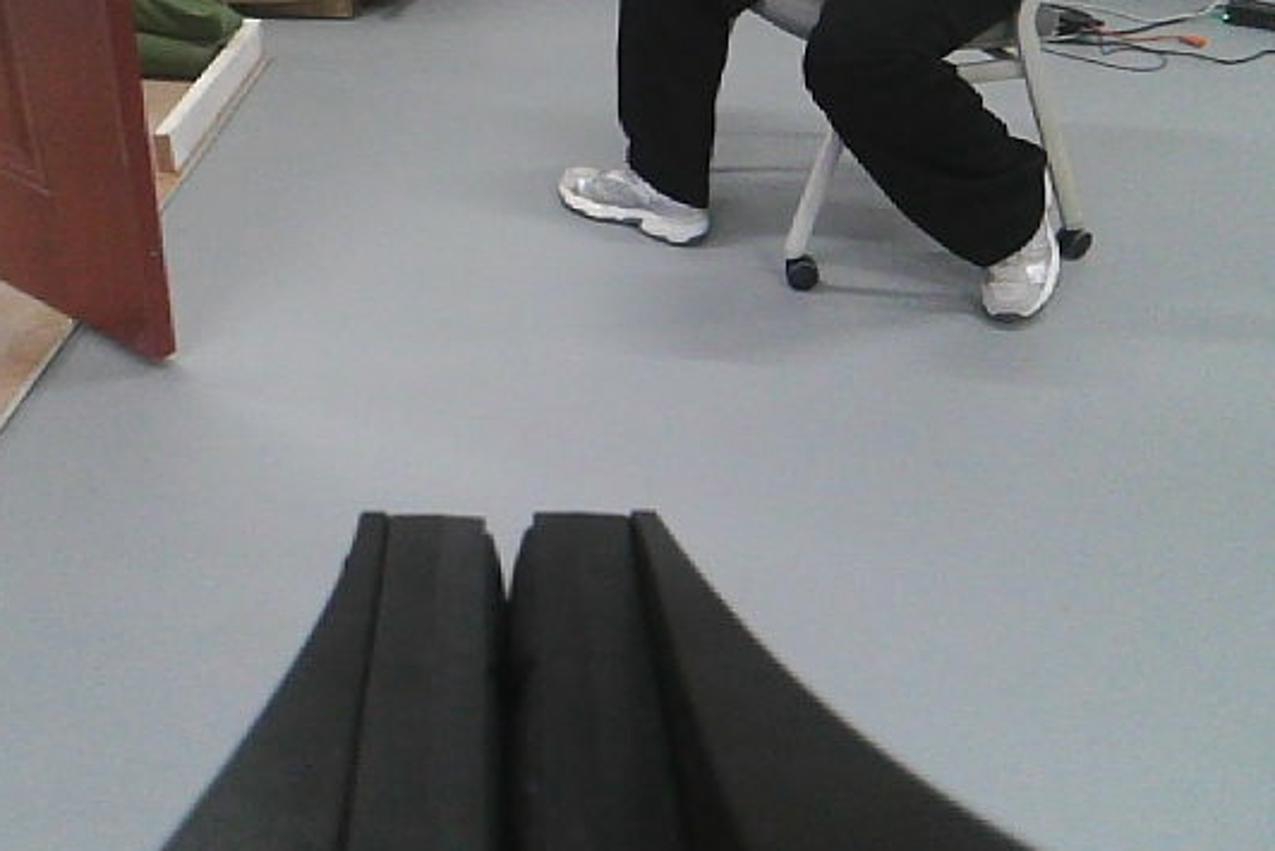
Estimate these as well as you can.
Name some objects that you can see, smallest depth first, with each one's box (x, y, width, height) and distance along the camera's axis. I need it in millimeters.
white sneaker: [983, 182, 79, 142], 1835 mm
white sneaker: [558, 168, 151, 77], 2084 mm
white block: [153, 19, 111, 154], 2476 mm

